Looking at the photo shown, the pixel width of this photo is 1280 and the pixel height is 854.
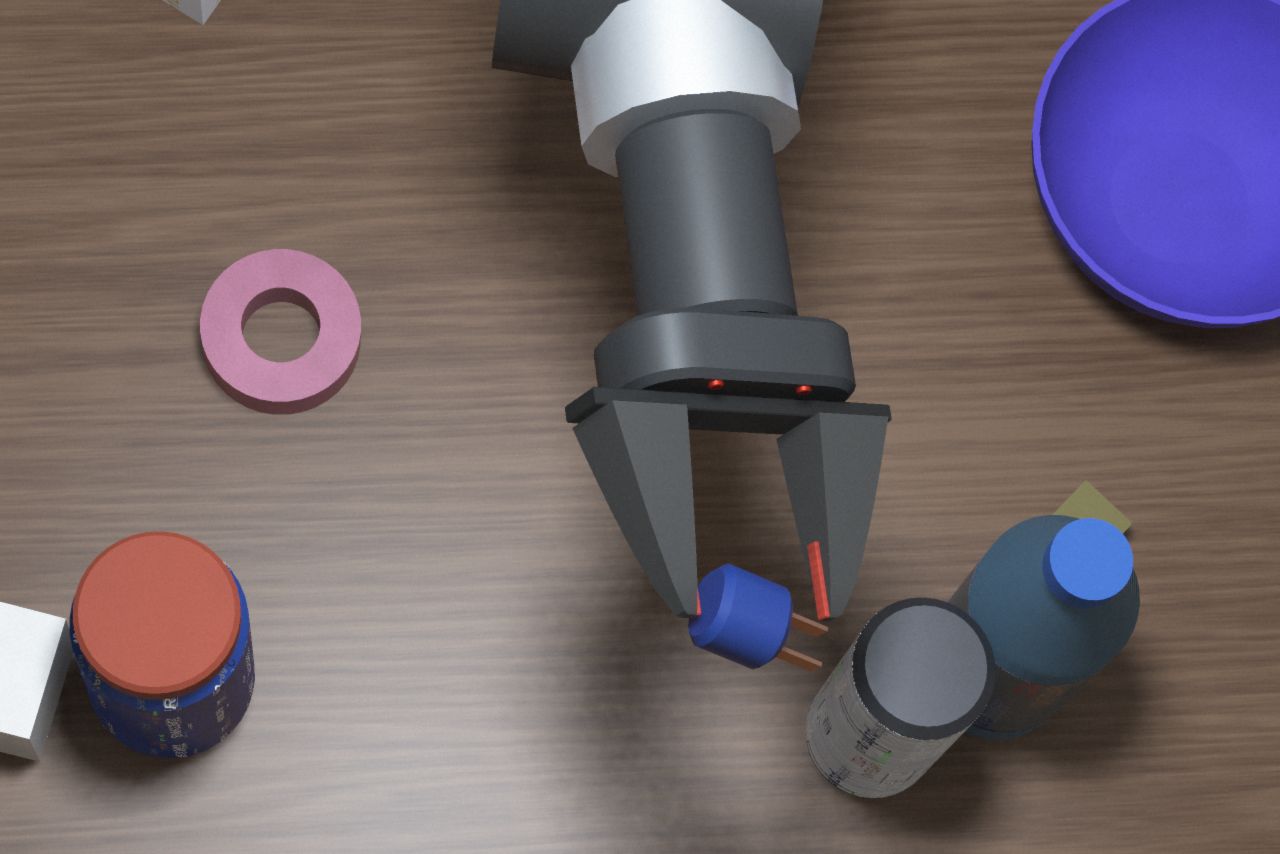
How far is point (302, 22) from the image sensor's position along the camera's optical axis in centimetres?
139.5

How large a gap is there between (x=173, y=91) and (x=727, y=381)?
405 millimetres

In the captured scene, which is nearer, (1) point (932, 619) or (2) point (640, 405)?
(2) point (640, 405)

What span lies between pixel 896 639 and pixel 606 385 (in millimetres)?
189

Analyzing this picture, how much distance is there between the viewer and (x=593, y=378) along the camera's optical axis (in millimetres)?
1363

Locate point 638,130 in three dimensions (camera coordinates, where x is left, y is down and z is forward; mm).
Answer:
(1, -99, 1101)

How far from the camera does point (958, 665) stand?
1204mm

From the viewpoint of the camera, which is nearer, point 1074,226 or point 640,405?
point 640,405

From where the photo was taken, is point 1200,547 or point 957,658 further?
point 1200,547

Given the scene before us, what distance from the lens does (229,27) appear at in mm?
1391

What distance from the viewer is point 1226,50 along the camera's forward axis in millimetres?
1399

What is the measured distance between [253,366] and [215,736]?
152 mm

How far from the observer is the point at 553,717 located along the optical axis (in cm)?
132.2

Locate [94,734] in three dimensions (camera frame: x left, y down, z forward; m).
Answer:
(0.215, 0.121, 1.304)

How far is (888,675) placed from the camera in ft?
3.940

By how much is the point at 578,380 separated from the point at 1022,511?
7.53 inches

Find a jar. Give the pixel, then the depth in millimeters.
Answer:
[163,644], 1192 millimeters

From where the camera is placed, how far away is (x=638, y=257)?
1.095m
